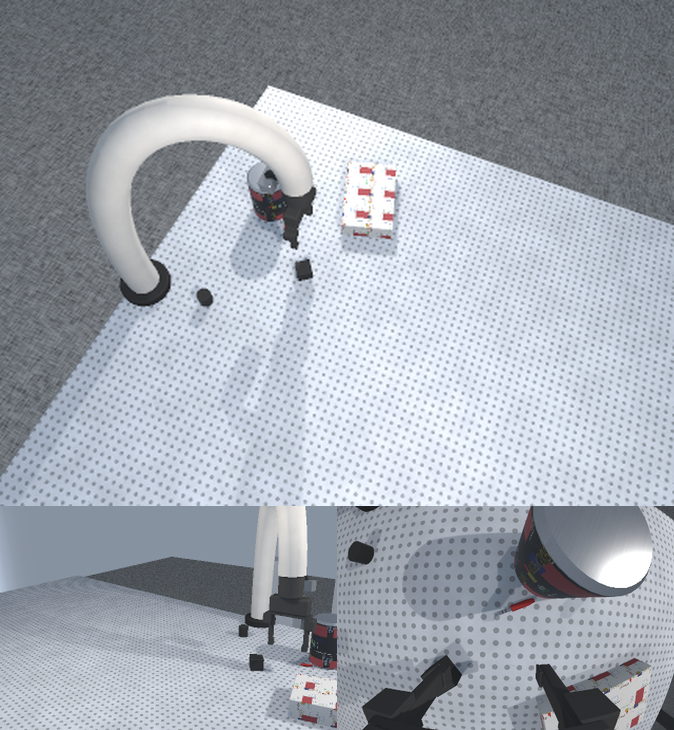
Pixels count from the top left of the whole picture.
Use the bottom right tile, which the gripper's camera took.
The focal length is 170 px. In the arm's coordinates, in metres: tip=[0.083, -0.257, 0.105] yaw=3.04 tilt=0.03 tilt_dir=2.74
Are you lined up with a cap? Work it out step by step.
Cap: at (360, 553)
Where the gripper would land: (495, 650)
Error right in the picture ≈ -0.160 m
Error up in the picture ≈ 0.121 m
Picture right, in the arm's axes = (cos(yaw), sin(yaw)) = (cos(3.04), sin(3.04)) = (-0.995, 0.101)
Picture up, in the arm's axes = (-sin(yaw), cos(yaw)) = (-0.101, -0.995)
Move = error right · picture right + error up · picture up = -0.160 · (-0.995, 0.101) + 0.121 · (-0.101, -0.995) = (0.147, -0.137) m
New position = tip + move = (0.083, -0.257) + (0.147, -0.137) = (0.230, -0.394) m
Length of the move = √(0.147² + (-0.137)²) = 0.201 m
Lined up (within 0.02 m)? 0.201 ≥ 0.02, so no
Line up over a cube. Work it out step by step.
Cube: at (454, 673)
Where the gripper would land: (495, 650)
Error right in the picture ≈ -0.044 m
Error up in the picture ≈ -0.022 m
Picture right, in the arm's axes = (cos(yaw), sin(yaw)) = (cos(3.04), sin(3.04)) = (-0.995, 0.101)
Picture up, in the arm's axes = (-sin(yaw), cos(yaw)) = (-0.101, -0.995)
Move = error right · picture right + error up · picture up = -0.044 · (-0.995, 0.101) + (-0.022) · (-0.101, -0.995) = (0.046, 0.017) m
New position = tip + move = (0.083, -0.257) + (0.046, 0.017) = (0.129, -0.240) m
Length of the move = √(0.046² + 0.017²) = 0.049 m
Lined up already (within 0.02 m)? 0.049 ≥ 0.02, so no
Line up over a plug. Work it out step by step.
Plug: at (517, 606)
Where the gripper would land: (495, 650)
Error right in the picture ≈ 0.024 m
Error up in the picture ≈ 0.047 m
Picture right, in the arm's axes = (cos(yaw), sin(yaw)) = (cos(3.04), sin(3.04)) = (-0.995, 0.101)
Picture up, in the arm's axes = (-sin(yaw), cos(yaw)) = (-0.101, -0.995)
Move = error right · picture right + error up · picture up = 0.024 · (-0.995, 0.101) + 0.047 · (-0.101, -0.995) = (-0.029, -0.044) m
New position = tip + move = (0.083, -0.257) + (-0.029, -0.044) = (0.054, -0.301) m
Length of the move = √((-0.029)² + (-0.044)²) = 0.053 m
Lined up already (within 0.02 m)? 0.053 ≥ 0.02, so no
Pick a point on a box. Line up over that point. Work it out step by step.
Box: at (618, 688)
Where the gripper would land: (495, 650)
Error right in the picture ≈ 0.139 m
Error up in the picture ≈ -0.045 m
Picture right, in the arm's axes = (cos(yaw), sin(yaw)) = (cos(3.04), sin(3.04)) = (-0.995, 0.101)
Picture up, in the arm's axes = (-sin(yaw), cos(yaw)) = (-0.101, -0.995)
Move = error right · picture right + error up · picture up = 0.139 · (-0.995, 0.101) + (-0.045) · (-0.101, -0.995) = (-0.134, 0.059) m
New position = tip + move = (0.083, -0.257) + (-0.134, 0.059) = (-0.051, -0.198) m
Length of the move = √((-0.134)² + 0.059²) = 0.146 m
Lined up already (within 0.02 m)? 0.146 ≥ 0.02, so no
